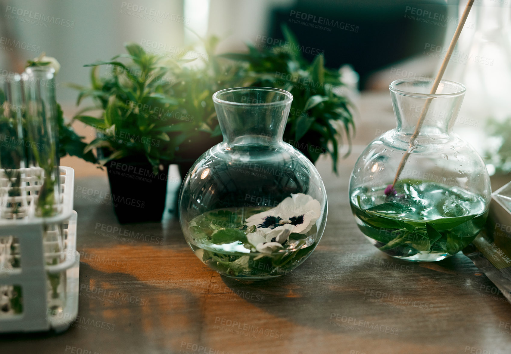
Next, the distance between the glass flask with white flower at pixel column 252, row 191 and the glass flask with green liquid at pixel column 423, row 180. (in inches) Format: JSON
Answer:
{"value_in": 5.3}
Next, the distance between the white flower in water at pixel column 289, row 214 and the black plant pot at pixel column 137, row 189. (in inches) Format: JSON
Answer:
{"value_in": 6.0}
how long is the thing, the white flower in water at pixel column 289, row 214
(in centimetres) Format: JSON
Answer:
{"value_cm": 5.1}
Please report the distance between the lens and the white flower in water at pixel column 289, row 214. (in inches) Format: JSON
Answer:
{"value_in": 17.3}
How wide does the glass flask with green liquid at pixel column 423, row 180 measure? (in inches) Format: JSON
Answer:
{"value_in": 3.9}
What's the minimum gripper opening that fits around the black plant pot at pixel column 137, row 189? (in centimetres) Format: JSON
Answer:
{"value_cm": 5.7}
